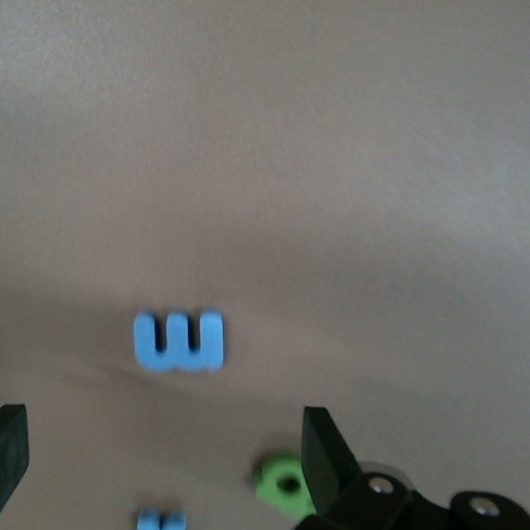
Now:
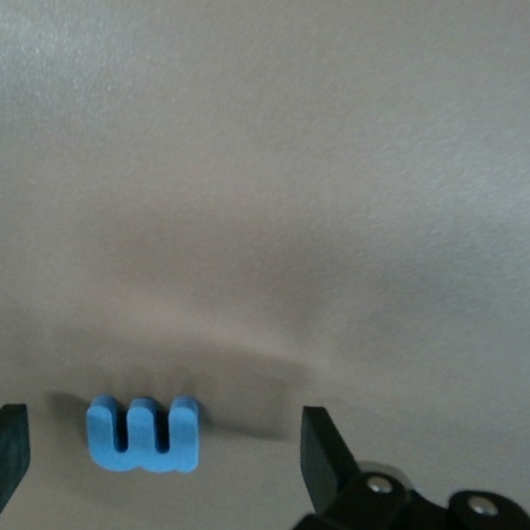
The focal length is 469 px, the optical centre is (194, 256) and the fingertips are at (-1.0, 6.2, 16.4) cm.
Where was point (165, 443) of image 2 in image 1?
[197, 346]
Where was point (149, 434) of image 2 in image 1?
[184, 338]
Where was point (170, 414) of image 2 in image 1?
[201, 321]
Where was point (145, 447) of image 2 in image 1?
[180, 350]
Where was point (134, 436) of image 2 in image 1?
[171, 341]
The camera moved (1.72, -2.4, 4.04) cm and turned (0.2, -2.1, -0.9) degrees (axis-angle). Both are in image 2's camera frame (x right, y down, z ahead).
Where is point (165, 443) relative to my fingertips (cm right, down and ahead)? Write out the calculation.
Match in image 1: (197, 346)
Lens distortion: small
With the camera's turn undone = (197, 346) rotated by (-0.2, 2.1, 0.9) degrees = (213, 348)
Disparity in y = 348 - 443 = -95 px
Pixels from centre = 348 - 256 = 92 px
Depth = (focal length * move down - pixels from centre * move ahead) / disparity = (469 * (-2.4) - 92 * 4.04) / (-95) = (-1125.6 - 371.68) / (-95) = -1497.28 / (-95) = 15.8 cm
Right of the camera = (x - centre x) * depth / focal length = (165 - 194) * 15.8 / 469 = -1.0 cm
Down from the camera = (y - centre y) * depth / focal length = (443 - 256) * 15.8 / 469 = 6.3 cm
Offset = (right, down, depth) - fingertips = (-1.0, 6.3, 15.8) - (-1.0, 6.2, 16.4) = (0.0, 0.1, -0.6) cm
Would the fingertips close on that exact spot? yes
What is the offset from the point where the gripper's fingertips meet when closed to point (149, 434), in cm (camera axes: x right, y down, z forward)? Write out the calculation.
Match in image 1: (184, 338)
Lens distortion: small
With the camera's turn undone = (184, 338) rotated by (-0.2, 2.1, 0.9) degrees = (200, 340)
Disparity in y = 340 - 434 = -94 px
Pixels from centre = 340 - 256 = 84 px
Depth = (focal length * move down - pixels from centre * move ahead) / disparity = (469 * (-2.4) - 84 * 4.04) / (-94) = (-1125.6 - 339.36) / (-94) = -1464.96 / (-94) = 15.6 cm
Right of the camera = (x - centre x) * depth / focal length = (149 - 194) * 15.6 / 469 = -1.5 cm
Down from the camera = (y - centre y) * depth / focal length = (434 - 256) * 15.6 / 469 = 5.9 cm
Offset = (right, down, depth) - fingertips = (-1.5, 5.9, 15.6) - (-1.0, 6.2, 16.4) = (-0.5, -0.3, -0.8) cm
Would the fingertips close on that exact spot? yes
